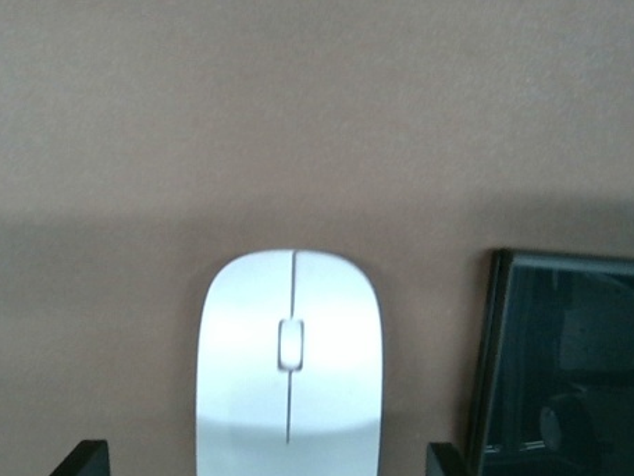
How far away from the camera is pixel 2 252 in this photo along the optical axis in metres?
0.176

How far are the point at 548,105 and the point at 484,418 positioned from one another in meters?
0.101

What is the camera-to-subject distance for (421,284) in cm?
17.9

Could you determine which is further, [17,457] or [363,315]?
[17,457]

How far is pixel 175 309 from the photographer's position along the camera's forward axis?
0.587ft

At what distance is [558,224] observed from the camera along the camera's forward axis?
177 mm

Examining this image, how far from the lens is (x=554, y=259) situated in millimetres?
165

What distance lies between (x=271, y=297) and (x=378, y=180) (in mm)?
51

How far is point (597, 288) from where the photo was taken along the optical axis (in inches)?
6.47

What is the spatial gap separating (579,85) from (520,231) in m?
0.048

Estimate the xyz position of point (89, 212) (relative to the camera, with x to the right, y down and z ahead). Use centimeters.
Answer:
(-7.4, -0.8, 17.5)

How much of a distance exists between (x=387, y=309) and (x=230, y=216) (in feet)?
0.198

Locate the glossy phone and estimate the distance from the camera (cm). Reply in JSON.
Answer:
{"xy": [597, 383], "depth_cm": 16.8}

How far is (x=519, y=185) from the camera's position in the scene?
17.6 cm

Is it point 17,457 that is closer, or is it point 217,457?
point 217,457

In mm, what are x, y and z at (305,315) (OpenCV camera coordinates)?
(-4, 23, 159)

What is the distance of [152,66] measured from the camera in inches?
6.69
